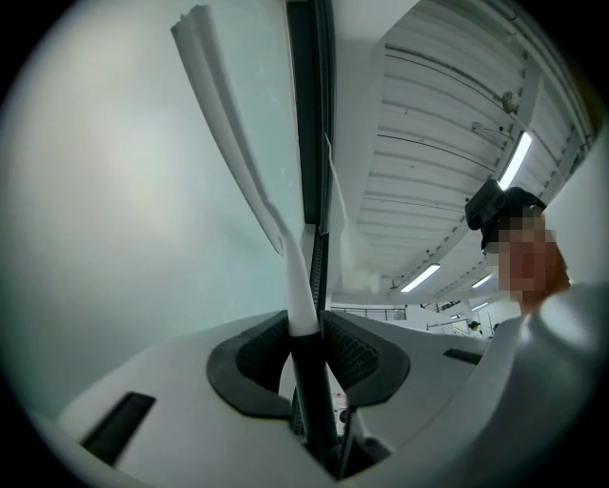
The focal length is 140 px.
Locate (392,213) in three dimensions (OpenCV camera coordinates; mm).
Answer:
(1113, -386, 1690)

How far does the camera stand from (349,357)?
0.068m

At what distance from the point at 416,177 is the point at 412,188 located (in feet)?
0.447

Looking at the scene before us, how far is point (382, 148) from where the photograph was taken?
1.152 metres

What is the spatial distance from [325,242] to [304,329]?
550 mm

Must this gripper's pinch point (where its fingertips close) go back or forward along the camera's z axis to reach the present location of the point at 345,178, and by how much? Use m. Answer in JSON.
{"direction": "forward", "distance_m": 1.161}

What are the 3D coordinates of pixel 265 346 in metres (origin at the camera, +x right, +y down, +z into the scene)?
(-0.025, 0.062, 0.074)

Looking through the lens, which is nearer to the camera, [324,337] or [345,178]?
[324,337]

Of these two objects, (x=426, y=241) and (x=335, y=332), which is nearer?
(x=335, y=332)

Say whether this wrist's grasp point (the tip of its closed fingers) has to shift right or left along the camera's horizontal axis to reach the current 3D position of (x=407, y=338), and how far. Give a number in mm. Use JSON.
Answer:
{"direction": "right", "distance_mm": 40}

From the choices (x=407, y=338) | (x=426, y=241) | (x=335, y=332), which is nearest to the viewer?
(x=407, y=338)

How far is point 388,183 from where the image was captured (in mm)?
1409

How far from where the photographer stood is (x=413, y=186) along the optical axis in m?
1.377

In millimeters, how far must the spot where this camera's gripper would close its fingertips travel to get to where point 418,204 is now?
2081

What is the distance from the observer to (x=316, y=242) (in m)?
0.599

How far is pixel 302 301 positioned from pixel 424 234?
255.1 centimetres

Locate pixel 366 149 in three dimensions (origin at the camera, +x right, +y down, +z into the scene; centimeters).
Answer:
(51.3, -80.2, 105.2)

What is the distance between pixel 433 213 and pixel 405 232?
0.480 metres

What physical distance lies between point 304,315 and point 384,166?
65.38 inches

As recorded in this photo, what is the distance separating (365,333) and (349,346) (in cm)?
1.3

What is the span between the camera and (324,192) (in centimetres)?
49.7

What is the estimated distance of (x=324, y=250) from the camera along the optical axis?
0.604m

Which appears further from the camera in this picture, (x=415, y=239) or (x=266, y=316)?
(x=415, y=239)

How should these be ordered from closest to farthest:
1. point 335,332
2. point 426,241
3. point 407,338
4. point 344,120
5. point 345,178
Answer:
point 407,338 → point 335,332 → point 344,120 → point 345,178 → point 426,241

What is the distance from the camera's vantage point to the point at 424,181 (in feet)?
4.280

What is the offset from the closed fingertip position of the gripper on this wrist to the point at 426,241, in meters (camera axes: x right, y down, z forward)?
(1.948, -0.071, 1.838)

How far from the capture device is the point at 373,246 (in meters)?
2.168
